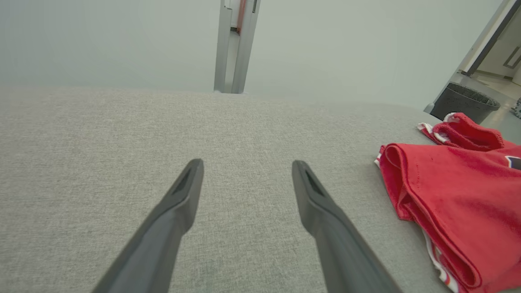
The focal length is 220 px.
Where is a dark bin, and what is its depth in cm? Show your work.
Location: (461, 99)
Edges: (440, 96), (485, 117)
Apparent span = √((485 − 440)² + (117 − 96)²) = 50 px
Physical span ≈ 21.9 cm
Distance = focal length × physical span / apparent span = 220 × 21.9 / 50 = 96.4 cm
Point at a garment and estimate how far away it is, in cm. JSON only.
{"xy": [459, 187], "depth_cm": 22.3}
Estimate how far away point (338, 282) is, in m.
0.060
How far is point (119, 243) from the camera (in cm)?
15.4
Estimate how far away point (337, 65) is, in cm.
74.6
